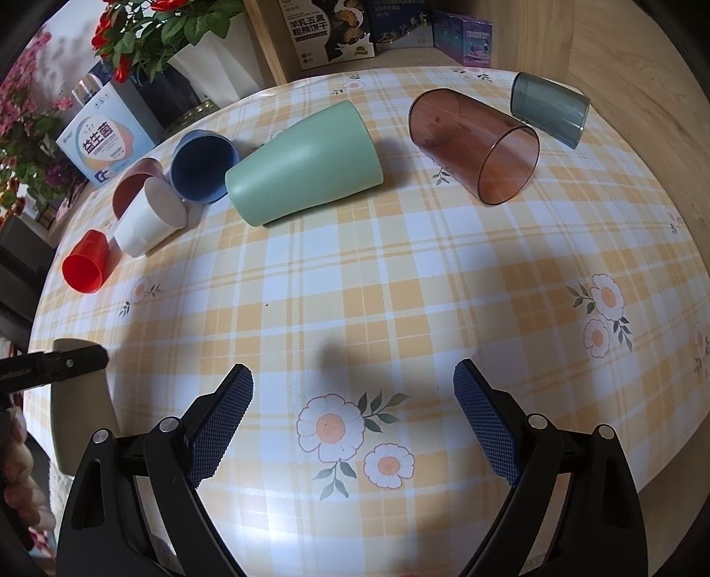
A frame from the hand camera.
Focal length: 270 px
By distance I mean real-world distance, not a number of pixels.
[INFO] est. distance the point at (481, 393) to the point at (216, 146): 0.293 meters.
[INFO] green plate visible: False.
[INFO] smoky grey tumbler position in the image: (550, 109)
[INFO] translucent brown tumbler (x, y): (475, 144)
